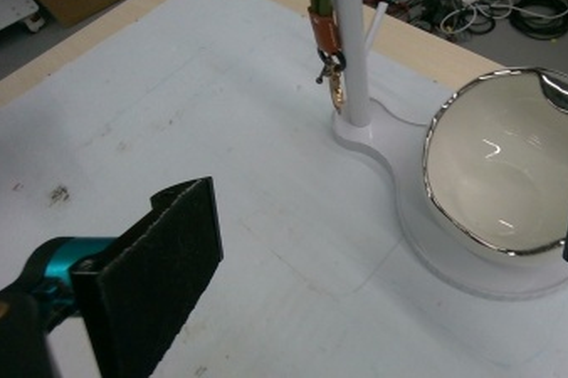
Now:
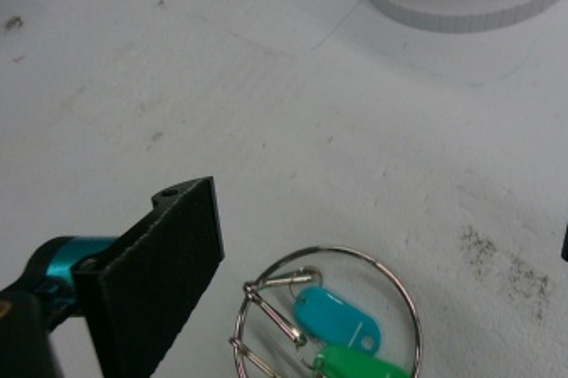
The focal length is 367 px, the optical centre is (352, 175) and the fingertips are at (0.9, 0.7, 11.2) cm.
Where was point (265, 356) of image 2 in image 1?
out of view
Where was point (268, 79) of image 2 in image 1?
[310, 320]
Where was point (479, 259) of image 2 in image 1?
out of view
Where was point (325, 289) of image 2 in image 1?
out of view
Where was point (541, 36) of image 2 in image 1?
[559, 318]
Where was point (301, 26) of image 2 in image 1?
[343, 260]
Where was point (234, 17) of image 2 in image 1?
[278, 234]
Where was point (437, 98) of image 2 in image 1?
[468, 375]
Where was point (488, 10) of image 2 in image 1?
[512, 289]
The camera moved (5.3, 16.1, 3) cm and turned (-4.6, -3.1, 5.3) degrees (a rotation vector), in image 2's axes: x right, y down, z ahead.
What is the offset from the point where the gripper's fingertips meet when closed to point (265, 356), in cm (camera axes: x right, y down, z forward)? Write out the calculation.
Match in image 1: out of view, so can't triangulate
Depth by eye ≈ 18.5 cm
Right of the camera = (x - centre x) * depth / focal length = (265 - 352) * 18.5 / 367 = -4.4 cm
Down from the camera = (y - centre y) * depth / focal length = (356 - 175) * 18.5 / 367 = 9.1 cm
From the fingertips = (right, down, depth) - fingertips = (-4.4, 9.1, 18.5) - (0.9, 0.7, 11.2) = (-5.3, 8.4, 7.3) cm
Between the fingers? no
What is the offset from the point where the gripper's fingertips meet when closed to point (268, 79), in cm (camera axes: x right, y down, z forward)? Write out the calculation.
Match in image 1: (310, 320)
Lens distortion: small
With the camera's turn undone = (310, 320) rotated by (4.6, 3.1, -5.3) degrees = (343, 289)
Shift in y = 289 - 79 = 210 px
Pixels from centre = 289 - 175 = 114 px
Depth = (focal length * move down - pixels from centre * move ahead) / shift = (367 * 16.1 - 114 * 3) / 210 = (5908.7 - 342) / 210 = 5566.7 / 210 = 26.5 cm
Right of the camera = (x - centre x) * depth / focal length = (268 - 352) * 26.5 / 367 = -6.1 cm
Down from the camera = (y - centre y) * depth / focal length = (79 - 175) * 26.5 / 367 = -6.9 cm
From the fingertips = (right, down, depth) - fingertips = (-6.1, -6.9, 26.5) - (0.9, 0.7, 11.2) = (-7.0, -7.6, 15.3) cm
Between the fingers? no
